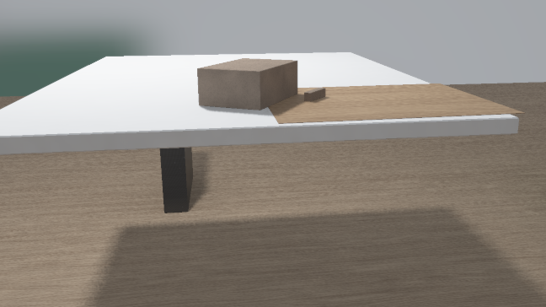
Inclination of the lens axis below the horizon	16°
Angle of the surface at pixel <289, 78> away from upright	0°
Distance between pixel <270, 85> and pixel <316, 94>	106 millimetres
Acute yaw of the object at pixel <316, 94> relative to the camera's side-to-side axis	59°
